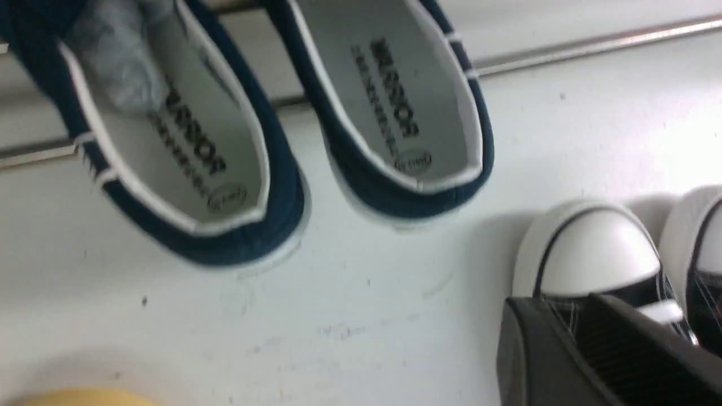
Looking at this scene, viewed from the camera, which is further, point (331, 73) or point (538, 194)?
point (538, 194)

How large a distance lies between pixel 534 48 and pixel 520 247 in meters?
0.140

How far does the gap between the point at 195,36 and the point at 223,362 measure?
19.8 cm

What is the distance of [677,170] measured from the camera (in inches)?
13.62

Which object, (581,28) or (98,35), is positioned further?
(581,28)

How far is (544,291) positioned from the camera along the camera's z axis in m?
0.287

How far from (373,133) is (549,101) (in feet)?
0.641

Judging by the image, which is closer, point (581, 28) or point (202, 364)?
point (202, 364)

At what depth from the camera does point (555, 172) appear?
33.7cm

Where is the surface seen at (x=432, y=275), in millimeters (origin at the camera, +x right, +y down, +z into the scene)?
(43, 42, 320)

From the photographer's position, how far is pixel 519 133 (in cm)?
33.9

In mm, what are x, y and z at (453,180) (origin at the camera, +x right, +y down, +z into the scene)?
(33, -11, 187)

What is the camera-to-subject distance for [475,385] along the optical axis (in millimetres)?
314

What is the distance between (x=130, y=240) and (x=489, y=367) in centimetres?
23.2

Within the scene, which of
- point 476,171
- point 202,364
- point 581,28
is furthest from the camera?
point 581,28

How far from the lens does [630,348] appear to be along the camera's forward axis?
9.5 cm

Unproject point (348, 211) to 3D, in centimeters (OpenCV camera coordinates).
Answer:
(-0.9, 0.1, 32.0)

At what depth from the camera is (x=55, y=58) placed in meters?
0.181

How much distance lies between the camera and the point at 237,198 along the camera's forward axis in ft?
0.608

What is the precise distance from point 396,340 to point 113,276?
0.569 ft

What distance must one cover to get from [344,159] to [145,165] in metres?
0.074

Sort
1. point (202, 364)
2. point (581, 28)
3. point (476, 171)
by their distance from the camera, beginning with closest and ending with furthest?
point (476, 171), point (202, 364), point (581, 28)

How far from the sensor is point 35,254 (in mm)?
301
